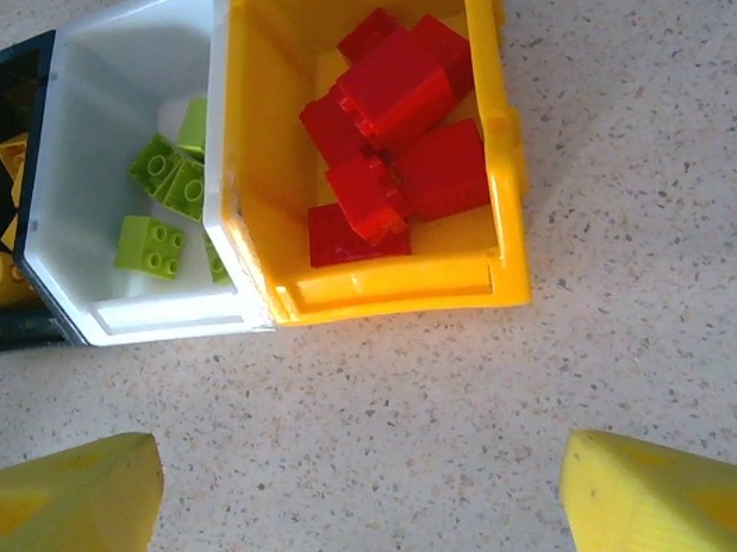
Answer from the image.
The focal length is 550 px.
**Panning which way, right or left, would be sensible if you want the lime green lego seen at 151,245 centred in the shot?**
Left

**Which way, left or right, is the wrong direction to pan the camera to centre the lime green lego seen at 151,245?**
Right

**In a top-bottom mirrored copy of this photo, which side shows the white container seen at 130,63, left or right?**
Left

